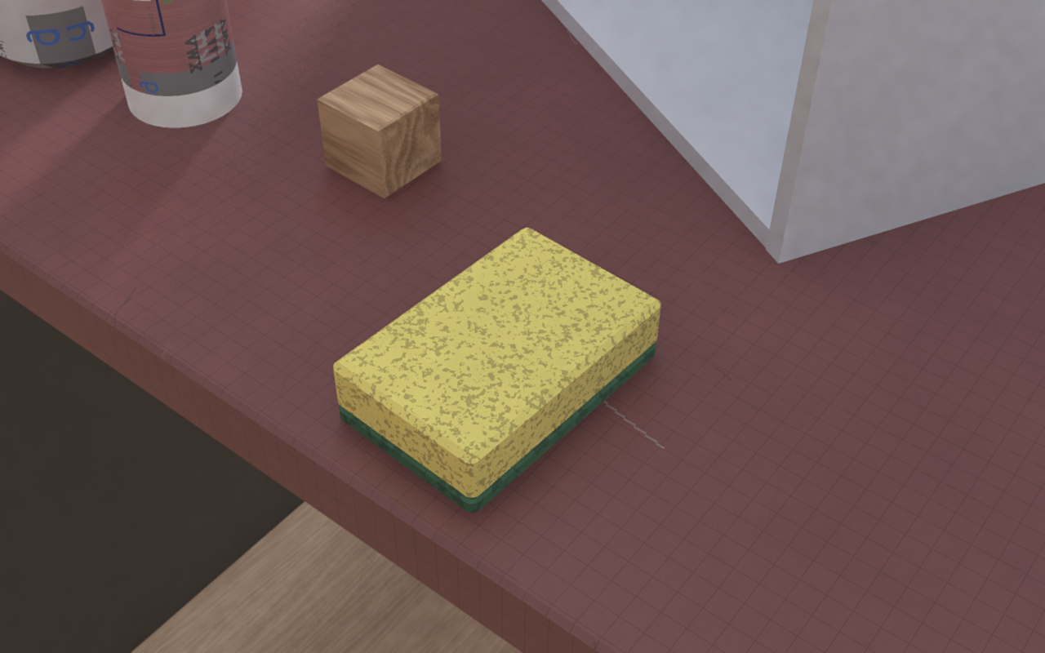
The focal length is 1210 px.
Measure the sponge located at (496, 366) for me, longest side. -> 9.1 cm
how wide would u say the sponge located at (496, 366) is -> 6.1 cm
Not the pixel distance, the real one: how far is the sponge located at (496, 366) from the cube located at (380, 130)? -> 12.1 cm
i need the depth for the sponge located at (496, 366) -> 35.9 cm
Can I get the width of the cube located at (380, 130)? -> 5.2 cm
